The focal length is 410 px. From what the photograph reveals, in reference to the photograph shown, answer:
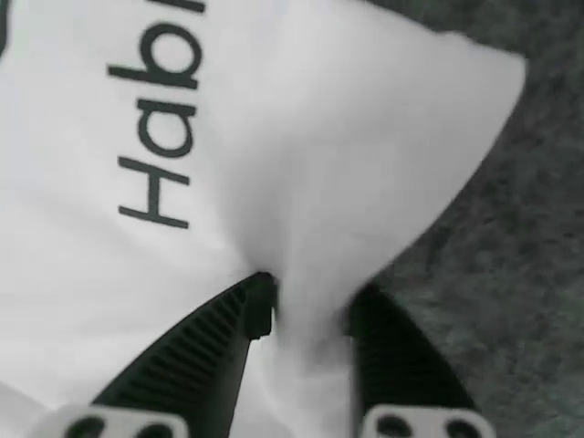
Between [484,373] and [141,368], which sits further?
[484,373]

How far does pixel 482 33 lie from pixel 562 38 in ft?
0.062

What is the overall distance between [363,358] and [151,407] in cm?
4.6

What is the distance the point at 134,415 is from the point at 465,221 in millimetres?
92

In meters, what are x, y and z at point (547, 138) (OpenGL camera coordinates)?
(0.062, 0.021, -0.104)

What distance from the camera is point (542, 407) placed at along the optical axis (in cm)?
14.0

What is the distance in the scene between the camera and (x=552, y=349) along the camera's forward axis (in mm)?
130

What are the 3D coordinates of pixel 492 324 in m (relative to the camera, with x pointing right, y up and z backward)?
(0.059, -0.032, -0.127)

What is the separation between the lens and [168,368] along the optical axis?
89 millimetres

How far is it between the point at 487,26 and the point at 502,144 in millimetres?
29

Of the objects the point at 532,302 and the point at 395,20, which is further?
the point at 532,302

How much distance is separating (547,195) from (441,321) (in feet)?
0.155

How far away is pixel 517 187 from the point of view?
0.359 feet

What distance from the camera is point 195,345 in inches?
3.82

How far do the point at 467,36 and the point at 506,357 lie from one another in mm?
98

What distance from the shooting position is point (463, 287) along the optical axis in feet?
0.400

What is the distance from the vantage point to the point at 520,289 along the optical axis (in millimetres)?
122

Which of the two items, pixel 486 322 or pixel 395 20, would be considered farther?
pixel 486 322

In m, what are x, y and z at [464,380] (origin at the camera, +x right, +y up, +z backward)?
(0.054, -0.053, -0.136)

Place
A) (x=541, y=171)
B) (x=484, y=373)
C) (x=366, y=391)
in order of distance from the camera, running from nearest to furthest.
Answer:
(x=366, y=391), (x=541, y=171), (x=484, y=373)

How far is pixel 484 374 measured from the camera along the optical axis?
135 millimetres

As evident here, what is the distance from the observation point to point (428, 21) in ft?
0.309

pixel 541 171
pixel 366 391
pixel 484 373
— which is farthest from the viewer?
pixel 484 373
